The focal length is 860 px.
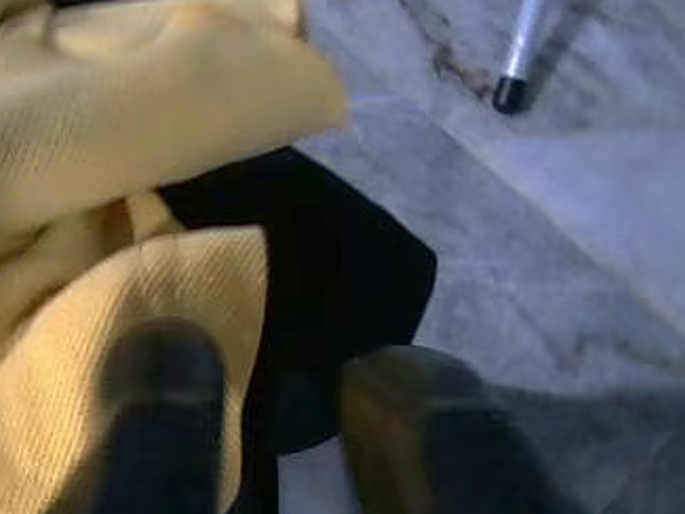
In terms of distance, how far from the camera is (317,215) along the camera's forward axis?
0.598ft

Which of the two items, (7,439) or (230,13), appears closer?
(7,439)

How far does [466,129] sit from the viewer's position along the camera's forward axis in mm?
887

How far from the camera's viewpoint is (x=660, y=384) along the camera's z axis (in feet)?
2.430

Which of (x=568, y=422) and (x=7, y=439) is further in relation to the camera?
(x=568, y=422)

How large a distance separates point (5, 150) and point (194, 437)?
0.238ft

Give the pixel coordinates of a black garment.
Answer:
[329,279]

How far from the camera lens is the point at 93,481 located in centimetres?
6.5

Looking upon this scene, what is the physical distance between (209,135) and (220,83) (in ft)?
0.035

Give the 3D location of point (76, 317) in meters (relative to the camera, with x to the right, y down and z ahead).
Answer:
(-0.034, 0.008, 0.105)

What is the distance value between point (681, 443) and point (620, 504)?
0.231 ft

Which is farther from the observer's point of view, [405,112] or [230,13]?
[405,112]

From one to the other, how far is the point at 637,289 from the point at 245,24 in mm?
666

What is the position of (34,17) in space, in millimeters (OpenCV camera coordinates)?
(-71, -55, 193)

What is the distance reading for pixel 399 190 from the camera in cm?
88.2

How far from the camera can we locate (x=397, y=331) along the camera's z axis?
0.181 meters

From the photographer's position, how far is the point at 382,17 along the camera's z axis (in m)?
0.974

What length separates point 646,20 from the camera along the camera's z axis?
2.904 ft
